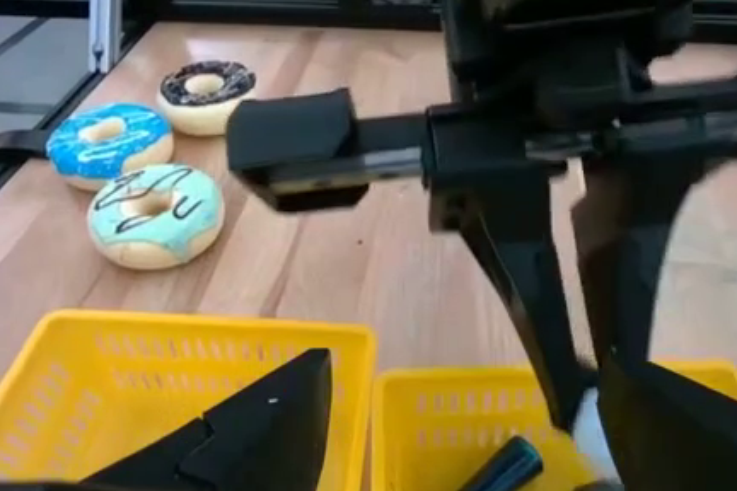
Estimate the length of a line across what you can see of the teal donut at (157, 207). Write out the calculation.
Real span ≈ 7.9 cm
Edge pixels: (99, 193), (219, 227)
Span in pixels = √((219 − 99)² + (227 − 193)²) = 125 px
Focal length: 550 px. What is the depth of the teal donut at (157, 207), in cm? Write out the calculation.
Distance from the camera = focal length × real span ÷ span in pixels = 550 × 7.9 ÷ 125 = 34.8 cm
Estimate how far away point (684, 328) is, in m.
0.31
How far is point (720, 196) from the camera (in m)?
0.39
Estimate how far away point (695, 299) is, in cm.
32.4
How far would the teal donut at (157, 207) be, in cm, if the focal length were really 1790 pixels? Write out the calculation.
Distance from the camera = focal length × real span ÷ span in pixels = 1790 × 7.9 ÷ 125 = 113.1 cm
